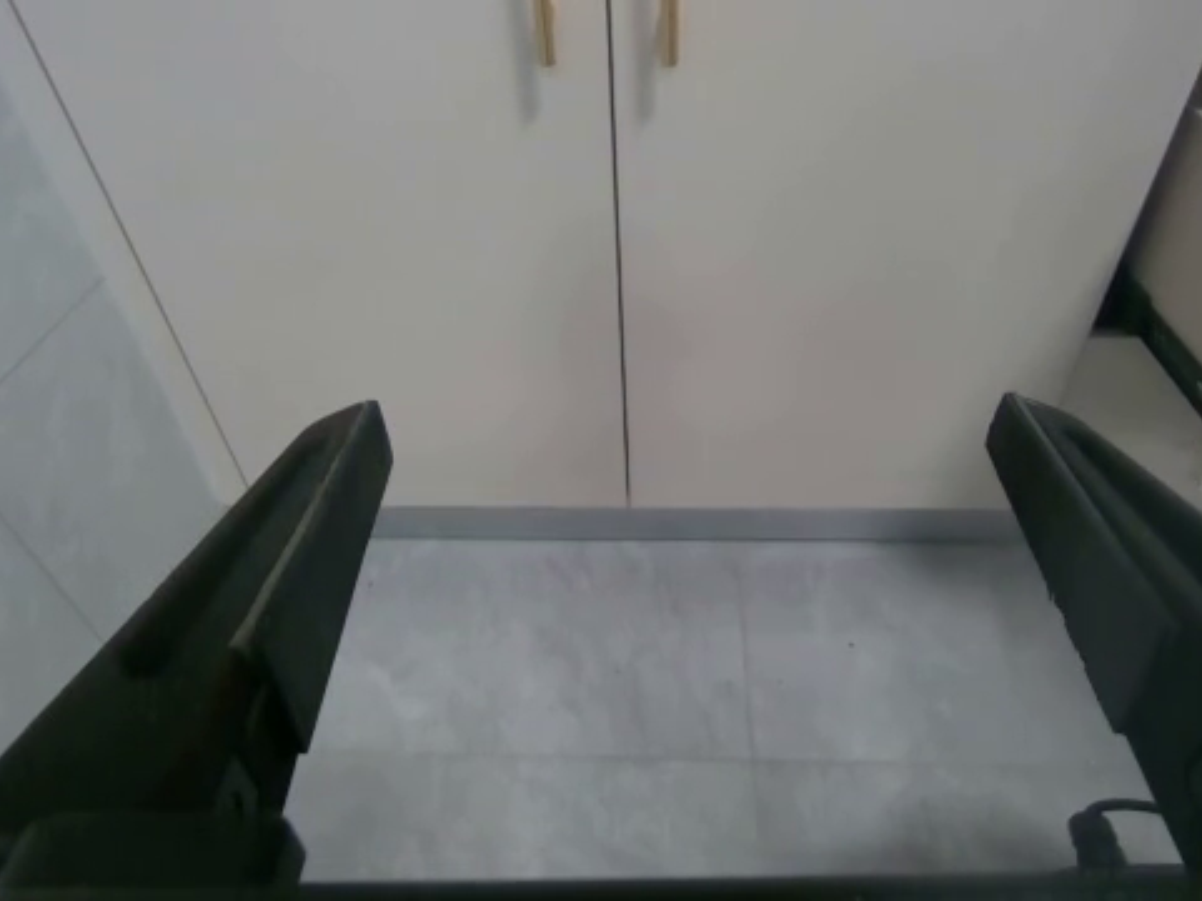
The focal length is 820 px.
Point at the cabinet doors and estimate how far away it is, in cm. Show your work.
Location: (837, 226)
Edges: (622, 254), (1118, 254)
Size in the image = 1118 - 622 = 496 px
Physical size ~ 41.2 cm
Depth = focal length * physical size / size in the image = 820 * 41.2 / 496 = 68.1 cm
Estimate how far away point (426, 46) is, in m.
0.561
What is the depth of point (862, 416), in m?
0.803
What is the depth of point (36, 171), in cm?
60.5
